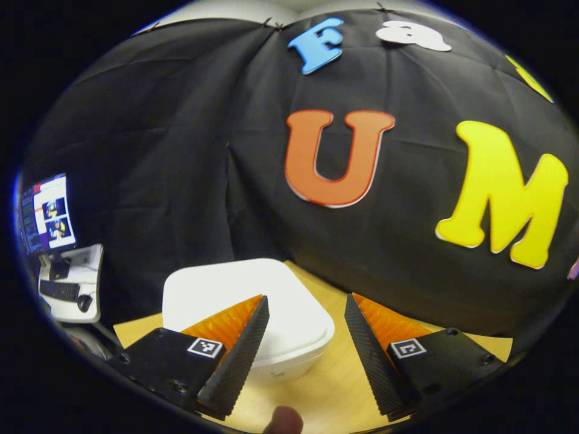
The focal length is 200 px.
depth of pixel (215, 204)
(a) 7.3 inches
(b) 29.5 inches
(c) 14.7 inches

(b) 29.5 inches

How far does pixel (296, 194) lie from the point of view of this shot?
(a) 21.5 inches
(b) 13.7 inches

(a) 21.5 inches

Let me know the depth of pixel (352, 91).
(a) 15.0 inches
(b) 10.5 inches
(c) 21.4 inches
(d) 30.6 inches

(a) 15.0 inches

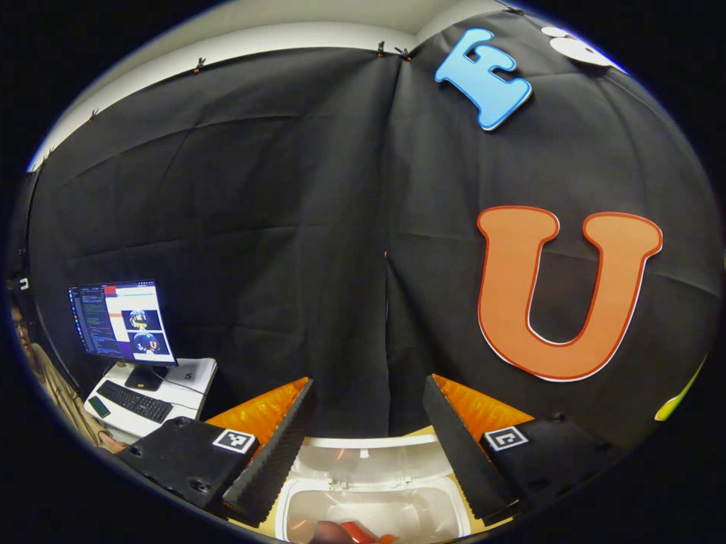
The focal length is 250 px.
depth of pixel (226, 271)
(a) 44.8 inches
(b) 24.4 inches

(b) 24.4 inches

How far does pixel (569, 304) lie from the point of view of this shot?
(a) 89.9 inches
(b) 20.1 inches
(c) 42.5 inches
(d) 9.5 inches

(d) 9.5 inches

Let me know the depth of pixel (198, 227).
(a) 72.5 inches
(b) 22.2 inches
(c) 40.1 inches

(b) 22.2 inches

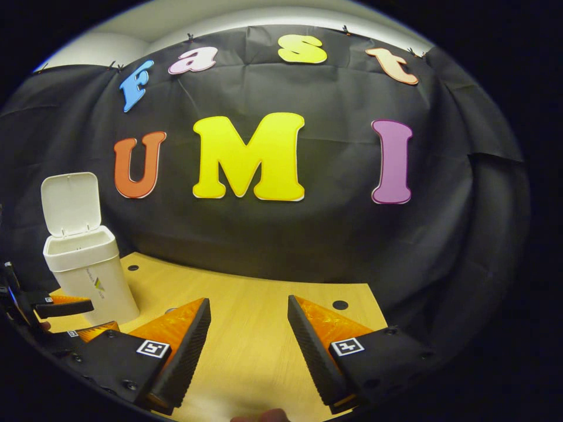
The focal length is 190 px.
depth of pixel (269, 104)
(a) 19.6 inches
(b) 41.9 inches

(a) 19.6 inches

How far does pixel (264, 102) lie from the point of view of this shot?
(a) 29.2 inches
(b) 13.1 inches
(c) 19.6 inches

(c) 19.6 inches

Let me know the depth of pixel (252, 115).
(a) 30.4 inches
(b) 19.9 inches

(b) 19.9 inches

